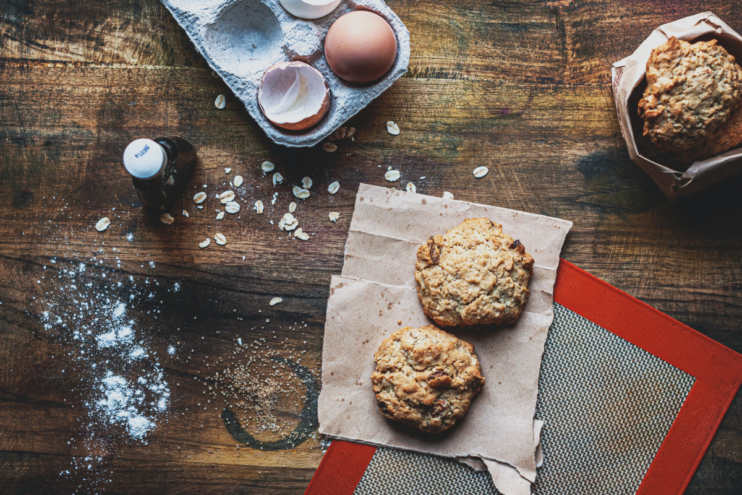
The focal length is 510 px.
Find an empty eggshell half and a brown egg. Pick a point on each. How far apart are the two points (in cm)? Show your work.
Empty eggshell half: at (293, 95), depth ≈ 31.4 cm
Brown egg: at (360, 47), depth ≈ 29.5 cm
Gap in the image plane ≈ 4.7 cm
Depth gap = 31.4 - 29.5 = 1.9 cm
Straight-line distance = √(gap in the image plane² + depth gap²) = √(4.7² + 1.9²) = 5.1 cm
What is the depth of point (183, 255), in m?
0.34
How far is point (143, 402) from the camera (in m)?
0.33
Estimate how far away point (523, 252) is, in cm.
31.3
